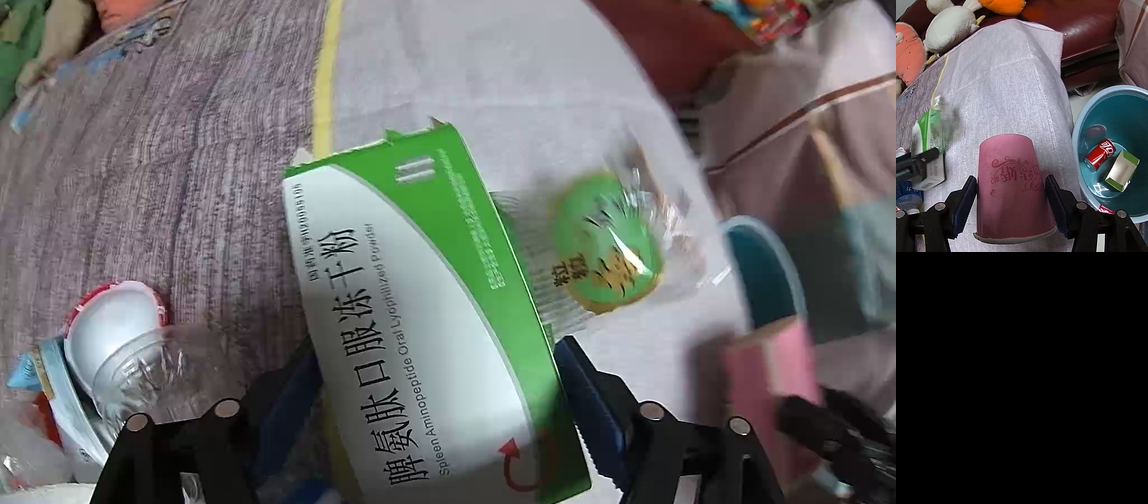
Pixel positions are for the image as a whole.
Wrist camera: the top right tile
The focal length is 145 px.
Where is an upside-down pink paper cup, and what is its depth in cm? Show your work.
Location: (1011, 155)
Opposite edges: (976, 196), (1043, 181)
Size in pixels = sqrt((1043 - 976)**2 + (196 - 181)**2) = 69 px
Physical size ~ 5.1 cm
Depth = focal length * physical size / size in pixels = 145 * 5.1 / 69 = 10.7 cm
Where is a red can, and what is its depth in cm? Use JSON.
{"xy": [1100, 154], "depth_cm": 34.9}
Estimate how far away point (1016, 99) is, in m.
0.202
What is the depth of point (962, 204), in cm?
7.8
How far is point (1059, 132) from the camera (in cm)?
16.9
